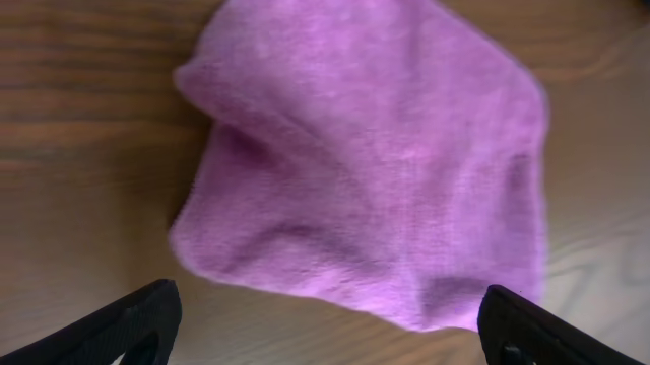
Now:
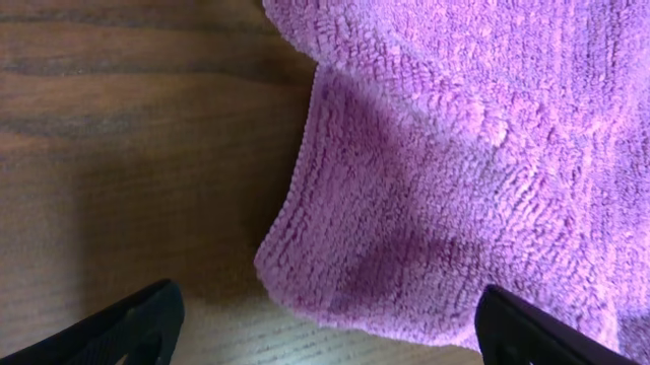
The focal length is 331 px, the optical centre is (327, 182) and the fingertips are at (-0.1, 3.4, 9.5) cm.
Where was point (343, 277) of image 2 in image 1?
[231, 250]
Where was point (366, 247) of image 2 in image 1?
[247, 231]
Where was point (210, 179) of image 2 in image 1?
[140, 188]
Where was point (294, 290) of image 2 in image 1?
[195, 256]
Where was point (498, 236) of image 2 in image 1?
[336, 221]
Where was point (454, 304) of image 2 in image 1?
[304, 263]
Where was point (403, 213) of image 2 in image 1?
[273, 209]
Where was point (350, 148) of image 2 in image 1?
[235, 167]
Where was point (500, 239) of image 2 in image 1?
[338, 223]
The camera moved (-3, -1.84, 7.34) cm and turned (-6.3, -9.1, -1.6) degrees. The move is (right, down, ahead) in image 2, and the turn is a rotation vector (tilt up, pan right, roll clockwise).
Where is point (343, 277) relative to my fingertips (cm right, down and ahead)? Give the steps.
In image 1: (231, 250)
Lens distortion: small
Without the rotation = (231, 250) rotated by (6.3, 9.1, 1.6) degrees = (286, 209)
Parallax in y = 209 − 277 = -68 px
Pixels from centre = 209 − 182 = 27 px
Depth = (focal length × move down − pixels from centre × move ahead) ÷ parallax = (331 × (-1.84) − 27 × 7.34) ÷ (-68) = (-609.04 − 198.18) ÷ (-68) = -807.22 ÷ (-68) = 11.9 cm
Right of the camera = (x − centre x) × depth ÷ focal length = (343 − 327) × 11.9 ÷ 331 = 0.6 cm
Down from the camera = (y − centre y) × depth ÷ focal length = (277 − 182) × 11.9 ÷ 331 = 3.4 cm
From the fingertips = (right, down, depth) − fingertips = (0.6, 3.4, 11.9) − (-0.1, 3.4, 9.5) = (0.7, 0.0, 2.4) cm
If I closed now, would that point be between the fingertips? no
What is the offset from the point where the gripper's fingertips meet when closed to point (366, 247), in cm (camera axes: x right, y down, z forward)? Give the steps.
In image 1: (247, 231)
Lens distortion: small
Without the rotation = (247, 231) rotated by (6.3, 9.1, 1.6) degrees = (301, 192)
Parallax in x = 301 − 366 = -65 px
Pixels from centre = 301 − 327 = -26 px
Depth = (focal length × move right − pixels from centre × move ahead) ÷ parallax = (331 × (-3) − (-26) × 7.34) ÷ (-65) = (-993 − (-190.84)) ÷ (-65) = -802.16 ÷ (-65) = 12.3 cm
Right of the camera = (x − centre x) × depth ÷ focal length = (366 − 327) × 12.3 ÷ 331 = 1.4 cm
Down from the camera = (y − centre y) × depth ÷ focal length = (247 − 182) × 12.3 ÷ 331 = 2.4 cm
From the fingertips = (right, down, depth) − fingertips = (1.4, 2.4, 12.3) − (-0.1, 3.4, 9.5) = (1.5, -1.0, 2.8) cm
If I closed now, would that point be between the fingertips? no
